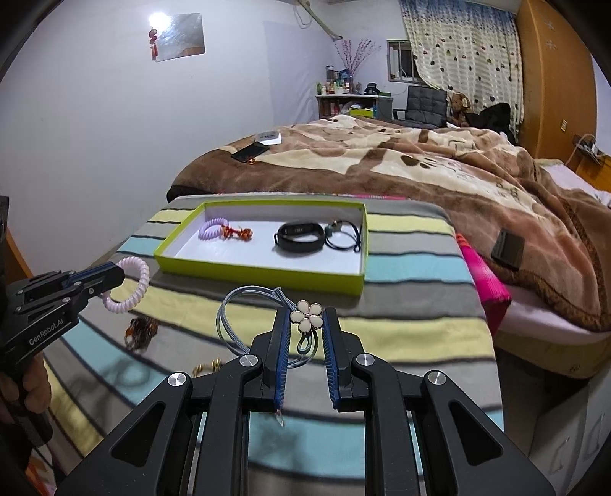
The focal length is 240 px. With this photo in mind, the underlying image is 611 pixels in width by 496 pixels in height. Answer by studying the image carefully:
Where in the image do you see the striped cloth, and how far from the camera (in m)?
[401,305], 0.225 m

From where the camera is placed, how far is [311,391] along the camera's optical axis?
0.559 ft

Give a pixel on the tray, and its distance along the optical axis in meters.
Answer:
[263,273], 0.250 meters

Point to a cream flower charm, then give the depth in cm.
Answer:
(306, 315), 11.9 cm

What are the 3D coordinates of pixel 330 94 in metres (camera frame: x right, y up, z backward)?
(0.286, 1.774, -2.123)

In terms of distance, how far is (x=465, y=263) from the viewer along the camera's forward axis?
0.261 meters

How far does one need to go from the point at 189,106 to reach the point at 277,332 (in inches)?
69.50

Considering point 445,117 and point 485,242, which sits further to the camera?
point 445,117

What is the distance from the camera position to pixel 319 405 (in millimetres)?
160

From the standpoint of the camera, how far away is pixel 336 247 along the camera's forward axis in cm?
30.7

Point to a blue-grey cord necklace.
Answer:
(237,313)

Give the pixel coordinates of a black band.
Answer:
(300, 236)

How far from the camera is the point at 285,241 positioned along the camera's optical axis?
0.986 ft

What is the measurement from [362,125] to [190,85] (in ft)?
4.046

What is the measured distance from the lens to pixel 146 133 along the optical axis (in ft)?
3.615

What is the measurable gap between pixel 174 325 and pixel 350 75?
298.4 centimetres

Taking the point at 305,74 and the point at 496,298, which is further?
the point at 305,74

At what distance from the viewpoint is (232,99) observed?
1488mm

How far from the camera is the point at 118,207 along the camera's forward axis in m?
1.148

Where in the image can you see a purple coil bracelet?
[212,227]

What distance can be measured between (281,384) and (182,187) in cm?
94.2

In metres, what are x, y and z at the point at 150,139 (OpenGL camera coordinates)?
(-0.996, 0.761, -1.143)
